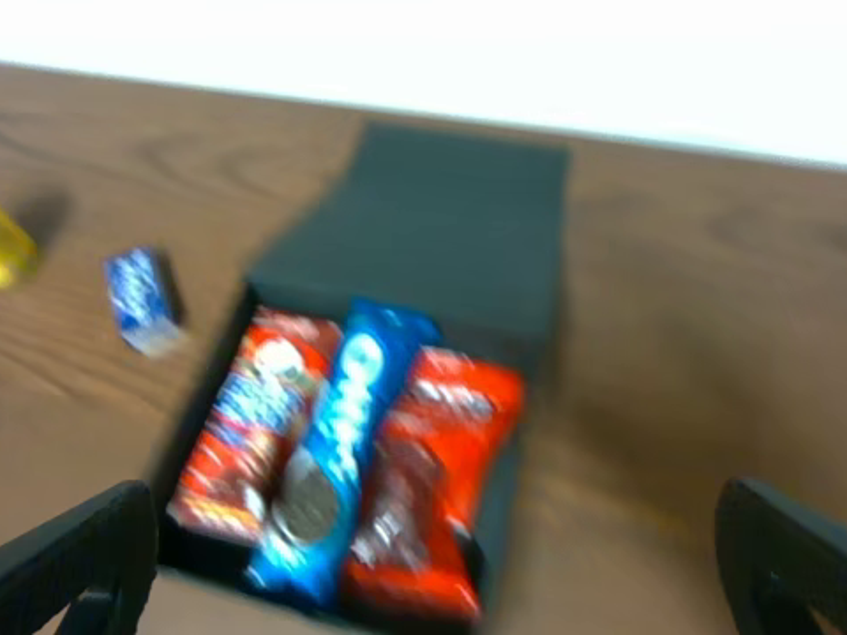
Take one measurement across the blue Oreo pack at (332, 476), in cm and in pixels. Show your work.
Real span: about 16.8 cm
Endpoints: (285, 593), (400, 310)
Apparent span = sqrt((400 - 285)^2 + (593 - 310)^2) = 305 px
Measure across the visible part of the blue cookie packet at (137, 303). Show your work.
Real span: about 4.3 cm
Endpoints: (112, 311), (168, 295)
Apparent span = sqrt((168 - 112)^2 + (311 - 295)^2) = 58 px
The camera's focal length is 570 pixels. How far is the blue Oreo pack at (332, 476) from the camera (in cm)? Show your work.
Depth = focal length * real span / apparent span = 570 * 16.8 / 305 = 31.4 cm
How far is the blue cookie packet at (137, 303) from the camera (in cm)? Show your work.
Depth = focal length * real span / apparent span = 570 * 4.3 / 58 = 42.3 cm
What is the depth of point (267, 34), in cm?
54.0
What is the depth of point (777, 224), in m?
0.464
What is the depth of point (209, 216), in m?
0.506
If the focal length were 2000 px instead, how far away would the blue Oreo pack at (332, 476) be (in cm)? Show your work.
Depth = focal length * real span / apparent span = 2000 * 16.8 / 305 = 110.2 cm
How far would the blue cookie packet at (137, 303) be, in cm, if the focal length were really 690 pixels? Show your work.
Depth = focal length * real span / apparent span = 690 * 4.3 / 58 = 51.2 cm
